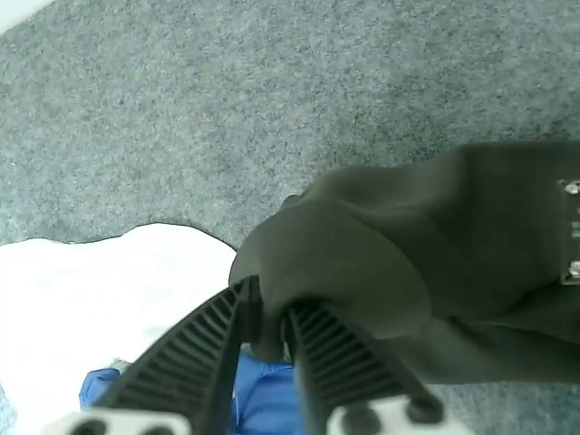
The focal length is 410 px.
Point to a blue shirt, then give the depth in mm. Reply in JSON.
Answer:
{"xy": [264, 399], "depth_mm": 264}

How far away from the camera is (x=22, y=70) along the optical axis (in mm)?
375

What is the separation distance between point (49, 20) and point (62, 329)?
276 mm

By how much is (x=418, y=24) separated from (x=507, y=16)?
0.180 feet

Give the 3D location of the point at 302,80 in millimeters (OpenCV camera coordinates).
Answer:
(10, -100, 298)

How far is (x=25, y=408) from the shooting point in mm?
309

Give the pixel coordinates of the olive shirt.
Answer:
(390, 263)

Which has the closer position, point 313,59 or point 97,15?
point 313,59

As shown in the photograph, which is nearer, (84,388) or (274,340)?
(274,340)

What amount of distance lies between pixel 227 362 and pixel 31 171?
34.2 cm

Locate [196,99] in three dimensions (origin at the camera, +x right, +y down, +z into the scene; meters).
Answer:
(-0.072, -0.093, 0.320)

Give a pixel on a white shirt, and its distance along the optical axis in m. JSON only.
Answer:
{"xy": [101, 309], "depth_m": 0.304}

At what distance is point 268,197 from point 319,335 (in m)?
0.197

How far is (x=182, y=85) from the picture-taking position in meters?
0.325

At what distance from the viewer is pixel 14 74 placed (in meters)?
0.377

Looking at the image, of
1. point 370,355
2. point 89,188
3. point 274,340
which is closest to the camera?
point 370,355

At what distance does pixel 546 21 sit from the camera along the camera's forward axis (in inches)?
10.08

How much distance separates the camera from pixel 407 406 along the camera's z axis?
0.253 feet

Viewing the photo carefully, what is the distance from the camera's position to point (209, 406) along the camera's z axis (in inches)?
3.18

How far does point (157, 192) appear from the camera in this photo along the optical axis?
320mm
